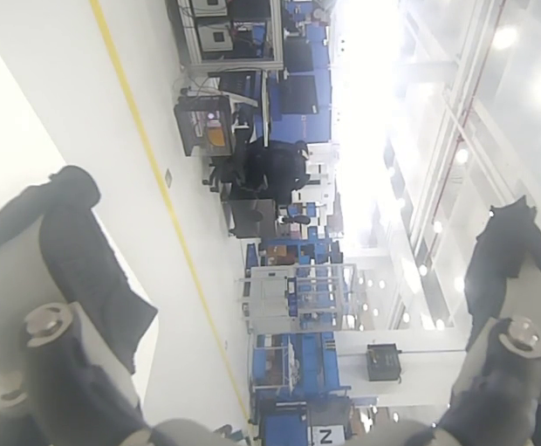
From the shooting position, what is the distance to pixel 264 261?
249.50 inches

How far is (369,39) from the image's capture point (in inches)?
209.85

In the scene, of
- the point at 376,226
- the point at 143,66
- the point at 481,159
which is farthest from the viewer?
the point at 376,226

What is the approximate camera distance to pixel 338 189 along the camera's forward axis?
616.1 centimetres

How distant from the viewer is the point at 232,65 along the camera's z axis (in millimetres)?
3416

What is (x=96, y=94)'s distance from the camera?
2.06m

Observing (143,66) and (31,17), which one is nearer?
(31,17)

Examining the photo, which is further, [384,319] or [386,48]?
[384,319]

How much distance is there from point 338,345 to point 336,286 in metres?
0.91

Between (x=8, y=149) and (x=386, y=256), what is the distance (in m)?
6.61

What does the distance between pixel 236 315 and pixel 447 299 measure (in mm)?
3510

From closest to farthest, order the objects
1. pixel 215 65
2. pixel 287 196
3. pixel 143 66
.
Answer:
pixel 143 66, pixel 215 65, pixel 287 196

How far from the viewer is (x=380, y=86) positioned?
5523 mm

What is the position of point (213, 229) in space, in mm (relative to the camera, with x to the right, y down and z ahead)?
(-600, 46, 4338)

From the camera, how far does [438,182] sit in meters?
6.11

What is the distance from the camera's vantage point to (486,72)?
5017 mm

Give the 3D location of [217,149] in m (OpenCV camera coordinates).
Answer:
(-0.473, -0.702, 3.641)

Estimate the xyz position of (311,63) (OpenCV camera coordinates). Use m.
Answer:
(0.436, -1.625, 3.792)

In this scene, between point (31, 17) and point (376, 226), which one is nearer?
point (31, 17)

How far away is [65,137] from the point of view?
1823 mm

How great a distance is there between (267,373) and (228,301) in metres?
1.68

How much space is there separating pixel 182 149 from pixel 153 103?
65.2cm

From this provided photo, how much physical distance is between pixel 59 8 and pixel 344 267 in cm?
553.5
